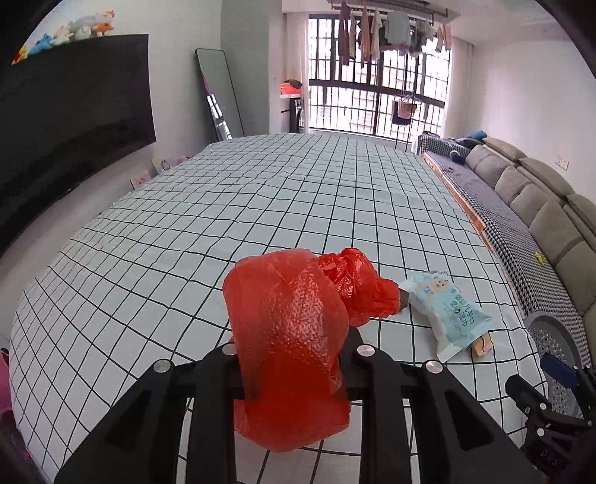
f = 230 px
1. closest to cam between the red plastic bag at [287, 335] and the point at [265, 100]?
The nearer one is the red plastic bag at [287, 335].
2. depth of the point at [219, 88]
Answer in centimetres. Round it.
It's 171 centimetres away.
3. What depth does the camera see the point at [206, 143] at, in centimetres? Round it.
Around 184 centimetres.
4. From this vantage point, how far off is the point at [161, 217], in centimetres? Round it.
It's about 38 centimetres away.
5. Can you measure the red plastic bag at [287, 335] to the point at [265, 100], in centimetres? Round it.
Somewhere around 234 centimetres.
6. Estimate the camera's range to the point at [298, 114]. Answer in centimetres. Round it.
283 centimetres, roughly.
